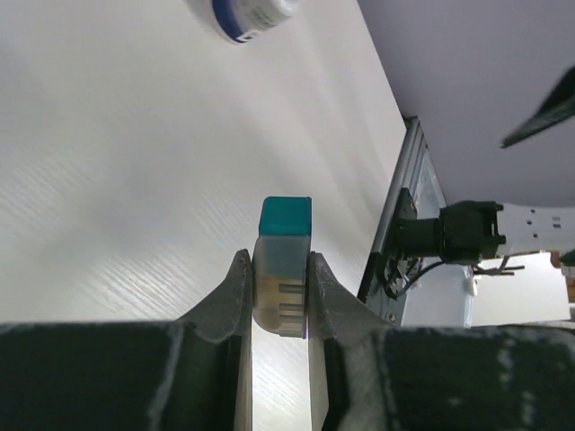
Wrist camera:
Checking: how far is point <355, 329> from my camera right now? Answer: 7.3 cm
how far point <355, 329> from point <287, 250> Answer: 6.9 cm
What depth does the camera see point <465, 48> at? Answer: 62.6 cm
